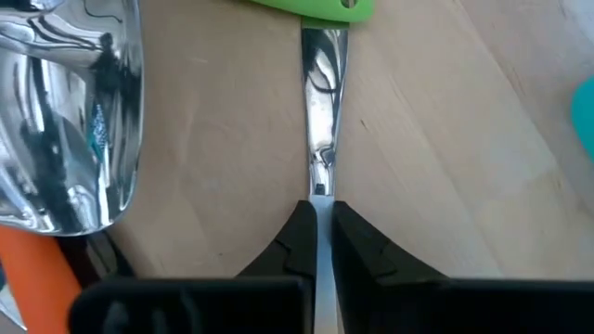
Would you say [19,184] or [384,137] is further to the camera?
[384,137]

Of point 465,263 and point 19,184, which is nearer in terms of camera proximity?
point 19,184

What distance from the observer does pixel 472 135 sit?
0.102 m

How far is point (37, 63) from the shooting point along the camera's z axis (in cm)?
7.2

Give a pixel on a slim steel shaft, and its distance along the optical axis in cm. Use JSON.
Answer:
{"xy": [320, 103], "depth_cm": 9.5}

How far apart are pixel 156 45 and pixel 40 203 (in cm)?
5.3

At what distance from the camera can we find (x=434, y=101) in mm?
100

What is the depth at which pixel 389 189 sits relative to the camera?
94mm

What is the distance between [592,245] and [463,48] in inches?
3.23

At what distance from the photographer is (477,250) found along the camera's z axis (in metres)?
0.098

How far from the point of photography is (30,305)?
0.249 ft

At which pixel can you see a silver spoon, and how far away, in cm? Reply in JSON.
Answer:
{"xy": [65, 111], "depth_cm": 7.6}

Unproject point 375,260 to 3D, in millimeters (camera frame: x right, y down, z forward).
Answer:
(17, 21, 66)

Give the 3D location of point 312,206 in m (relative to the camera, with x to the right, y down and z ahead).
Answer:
(0.005, 0.013, 0.093)

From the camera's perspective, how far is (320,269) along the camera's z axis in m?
0.092

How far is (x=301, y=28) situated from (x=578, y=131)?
0.106 meters

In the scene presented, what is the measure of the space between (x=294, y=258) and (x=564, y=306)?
1.75 inches

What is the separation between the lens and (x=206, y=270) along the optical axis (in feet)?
0.281
